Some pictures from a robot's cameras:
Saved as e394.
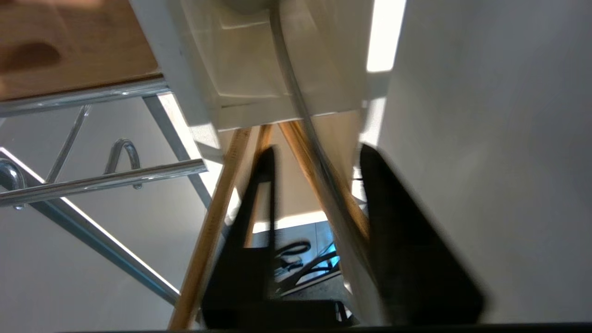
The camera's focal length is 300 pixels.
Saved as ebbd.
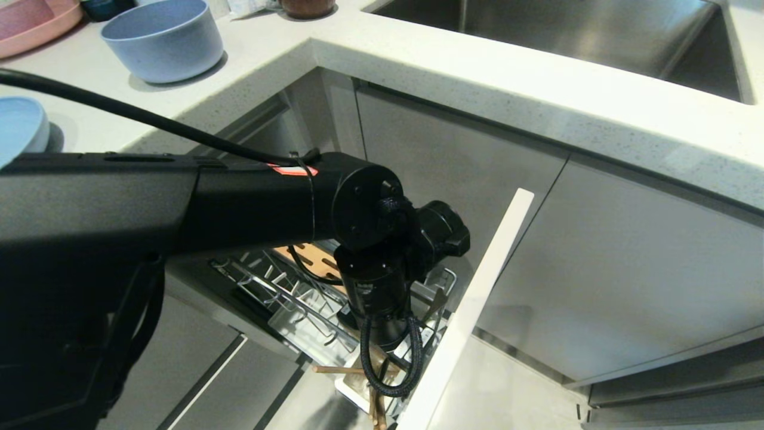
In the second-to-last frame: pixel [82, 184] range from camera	16.1 cm
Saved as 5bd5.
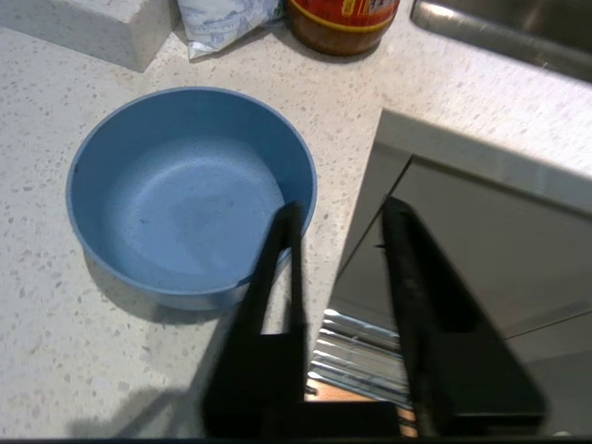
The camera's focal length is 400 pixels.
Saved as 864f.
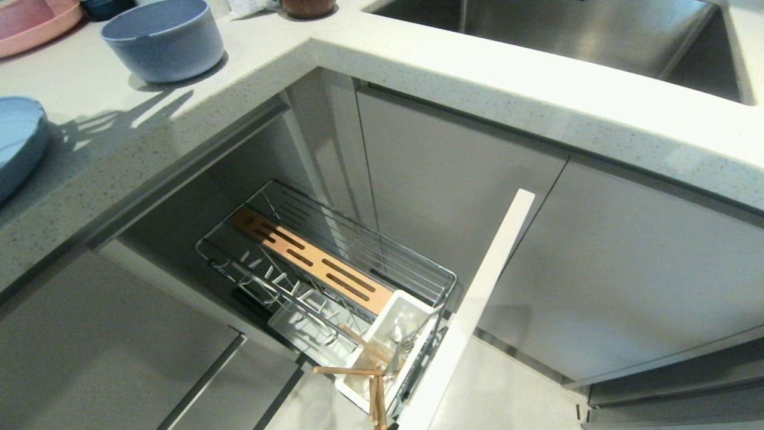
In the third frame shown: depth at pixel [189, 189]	23.9 cm
